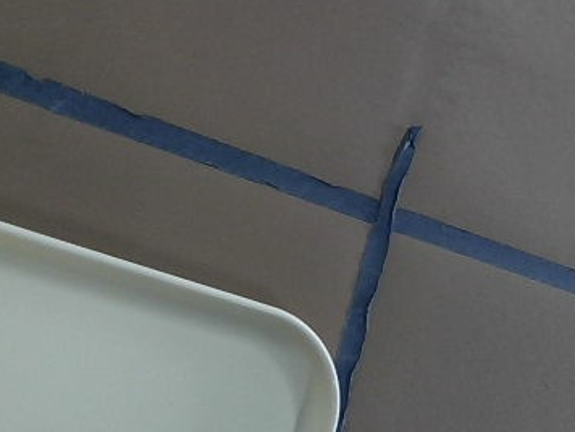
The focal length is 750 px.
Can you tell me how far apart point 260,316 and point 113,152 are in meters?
0.076

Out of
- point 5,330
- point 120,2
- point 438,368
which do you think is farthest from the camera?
point 438,368

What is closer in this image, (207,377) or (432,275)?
(207,377)

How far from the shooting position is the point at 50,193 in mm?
256

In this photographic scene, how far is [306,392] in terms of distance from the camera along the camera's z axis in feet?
0.890

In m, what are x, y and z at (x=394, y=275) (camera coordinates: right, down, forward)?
(0.042, 0.023, 0.292)

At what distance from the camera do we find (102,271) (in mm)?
254

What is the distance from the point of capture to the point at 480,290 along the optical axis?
303 millimetres

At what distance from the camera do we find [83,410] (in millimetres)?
252

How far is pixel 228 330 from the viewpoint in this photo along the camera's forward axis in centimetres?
26.7

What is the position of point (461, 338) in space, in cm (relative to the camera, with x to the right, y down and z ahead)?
(7.0, 5.0, 29.9)

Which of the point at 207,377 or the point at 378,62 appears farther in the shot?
the point at 378,62

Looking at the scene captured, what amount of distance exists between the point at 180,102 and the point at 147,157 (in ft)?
0.076

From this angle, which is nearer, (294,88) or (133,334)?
(133,334)

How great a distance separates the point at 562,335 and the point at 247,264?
142 mm

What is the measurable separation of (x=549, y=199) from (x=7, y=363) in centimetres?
22.0

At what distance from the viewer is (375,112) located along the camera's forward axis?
0.967 ft

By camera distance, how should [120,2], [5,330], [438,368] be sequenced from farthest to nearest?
[438,368], [120,2], [5,330]

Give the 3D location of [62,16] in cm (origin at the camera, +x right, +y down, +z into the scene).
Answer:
(-7.6, -6.7, 26.2)

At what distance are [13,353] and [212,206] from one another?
8.0 cm

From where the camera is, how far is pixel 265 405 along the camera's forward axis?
270mm

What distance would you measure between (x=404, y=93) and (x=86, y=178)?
0.127m

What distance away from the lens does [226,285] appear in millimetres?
271
